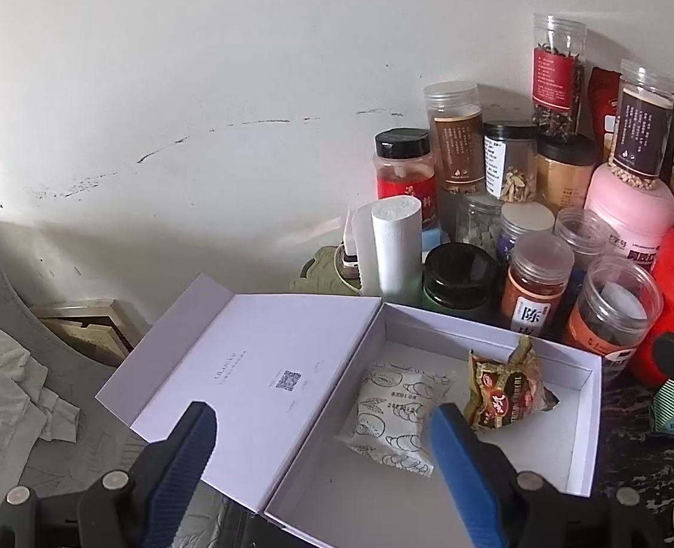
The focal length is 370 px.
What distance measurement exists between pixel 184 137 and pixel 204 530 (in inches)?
25.53

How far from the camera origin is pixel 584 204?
0.349m

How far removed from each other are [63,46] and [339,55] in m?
0.412

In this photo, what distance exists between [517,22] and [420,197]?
249mm

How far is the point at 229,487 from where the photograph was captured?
0.809 feet

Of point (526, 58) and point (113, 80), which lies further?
point (113, 80)

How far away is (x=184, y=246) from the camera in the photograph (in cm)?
58.1

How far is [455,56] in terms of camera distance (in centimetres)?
35.0

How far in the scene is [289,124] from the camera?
0.433m

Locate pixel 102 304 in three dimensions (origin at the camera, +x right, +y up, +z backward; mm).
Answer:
(-530, -60, -707)

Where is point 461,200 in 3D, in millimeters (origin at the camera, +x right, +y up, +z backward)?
(148, 89, -415)

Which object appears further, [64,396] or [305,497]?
[64,396]

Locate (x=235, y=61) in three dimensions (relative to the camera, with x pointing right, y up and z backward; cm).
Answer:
(-12.0, 26.1, -38.2)

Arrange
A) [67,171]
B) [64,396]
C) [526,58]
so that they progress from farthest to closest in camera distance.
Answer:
[64,396] > [67,171] > [526,58]

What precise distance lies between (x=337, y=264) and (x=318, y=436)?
268 millimetres

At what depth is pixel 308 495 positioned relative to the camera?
10.91 inches

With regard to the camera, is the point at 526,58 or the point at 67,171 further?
the point at 67,171

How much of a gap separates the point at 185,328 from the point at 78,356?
1.579ft

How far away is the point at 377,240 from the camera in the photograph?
1.194 ft

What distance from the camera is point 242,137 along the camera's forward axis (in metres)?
0.449

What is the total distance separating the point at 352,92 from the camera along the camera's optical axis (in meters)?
0.399

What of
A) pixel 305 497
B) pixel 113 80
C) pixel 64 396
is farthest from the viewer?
pixel 64 396

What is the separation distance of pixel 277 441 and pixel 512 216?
31.5cm
